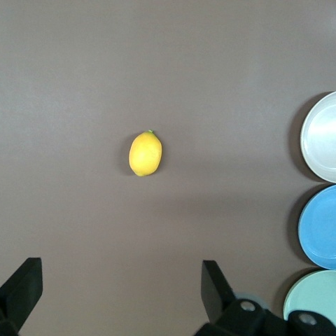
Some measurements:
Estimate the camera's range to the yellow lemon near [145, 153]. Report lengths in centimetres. 51.5 centimeters or so.
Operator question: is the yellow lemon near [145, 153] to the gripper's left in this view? no
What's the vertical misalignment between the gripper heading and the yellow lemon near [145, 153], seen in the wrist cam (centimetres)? The yellow lemon near [145, 153] is 6.4 centimeters up.
